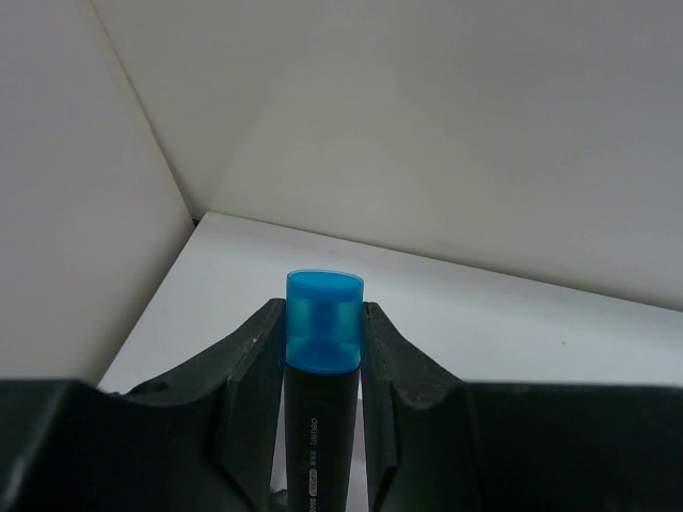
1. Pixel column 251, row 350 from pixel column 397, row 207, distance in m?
roughly 0.287 meters
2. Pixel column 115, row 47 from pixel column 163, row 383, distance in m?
roughly 0.331 meters
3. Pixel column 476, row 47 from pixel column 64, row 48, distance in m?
roughly 0.270 meters
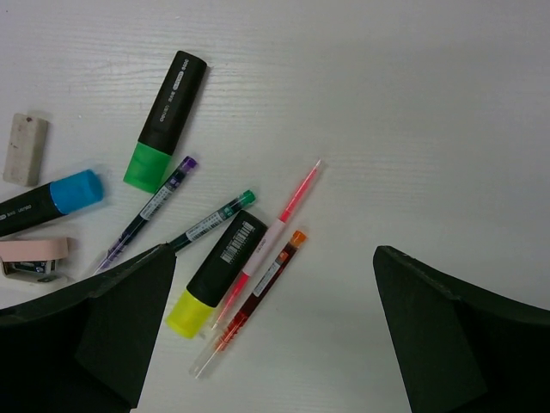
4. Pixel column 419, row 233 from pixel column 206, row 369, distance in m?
roughly 0.195 meters
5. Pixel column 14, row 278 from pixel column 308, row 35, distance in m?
roughly 0.280 meters
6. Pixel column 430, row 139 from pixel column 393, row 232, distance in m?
roughly 0.071 meters
